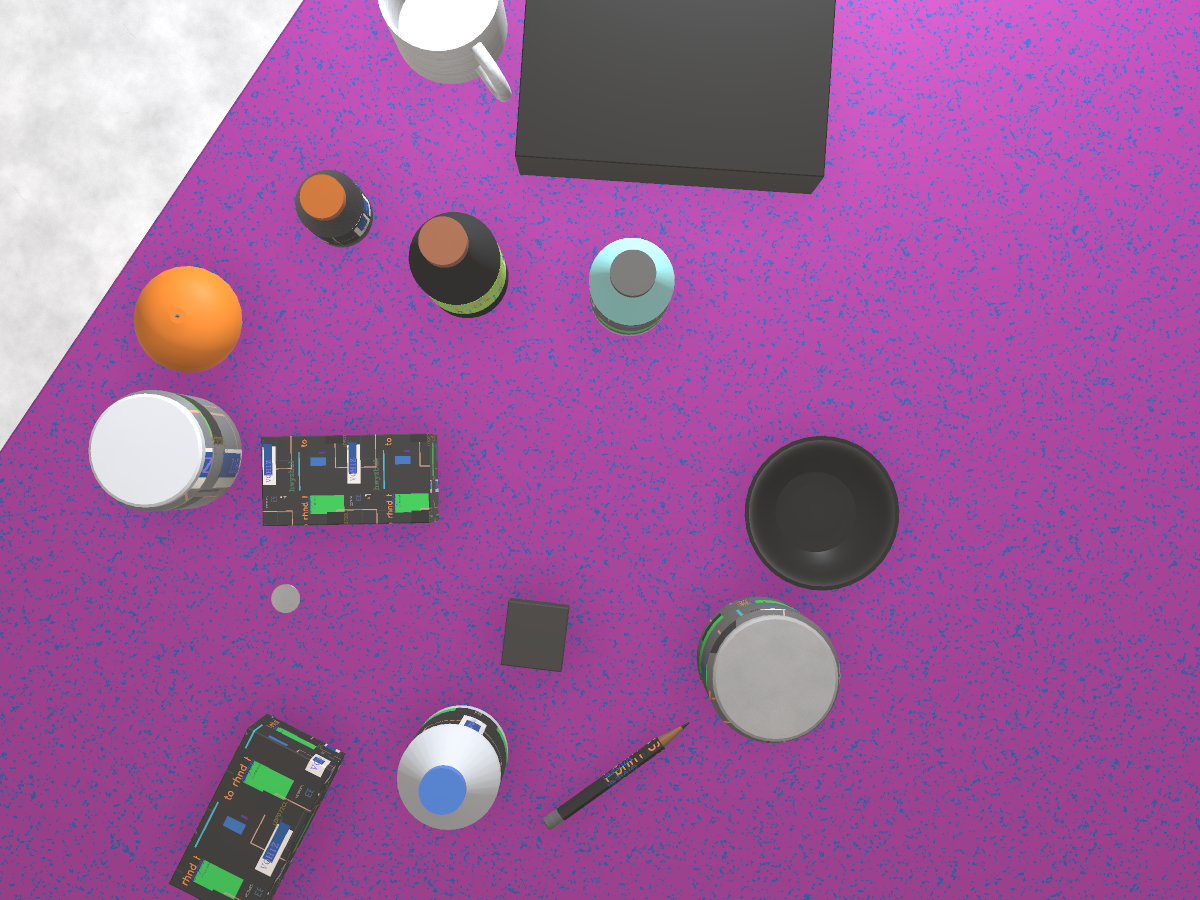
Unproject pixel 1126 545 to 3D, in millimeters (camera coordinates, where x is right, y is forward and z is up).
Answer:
(386, 1446, -70)

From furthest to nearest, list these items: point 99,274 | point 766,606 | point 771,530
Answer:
1. point 99,274
2. point 771,530
3. point 766,606

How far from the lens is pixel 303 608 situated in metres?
1.45

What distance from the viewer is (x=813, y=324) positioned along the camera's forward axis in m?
1.45

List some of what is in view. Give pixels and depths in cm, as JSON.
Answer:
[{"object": "mug", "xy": [450, 30], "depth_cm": 144.7}, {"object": "bottle", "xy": [630, 286], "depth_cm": 127.1}]

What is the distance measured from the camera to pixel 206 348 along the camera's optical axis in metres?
1.39

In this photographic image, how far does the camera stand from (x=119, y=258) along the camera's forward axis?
2150 millimetres

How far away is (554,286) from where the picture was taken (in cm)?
144.9

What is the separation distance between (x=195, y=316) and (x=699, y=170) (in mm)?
366

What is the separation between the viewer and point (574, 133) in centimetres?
136.4

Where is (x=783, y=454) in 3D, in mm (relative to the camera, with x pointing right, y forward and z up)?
(132, 1415, -3)

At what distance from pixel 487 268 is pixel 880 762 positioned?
1.541ft

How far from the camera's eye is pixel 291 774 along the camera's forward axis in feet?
4.48

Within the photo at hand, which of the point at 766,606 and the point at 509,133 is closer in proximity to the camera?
the point at 766,606

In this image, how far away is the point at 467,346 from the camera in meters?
1.45

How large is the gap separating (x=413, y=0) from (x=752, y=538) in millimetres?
465

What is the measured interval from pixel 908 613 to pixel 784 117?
0.37 m

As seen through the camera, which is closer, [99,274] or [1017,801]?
[1017,801]
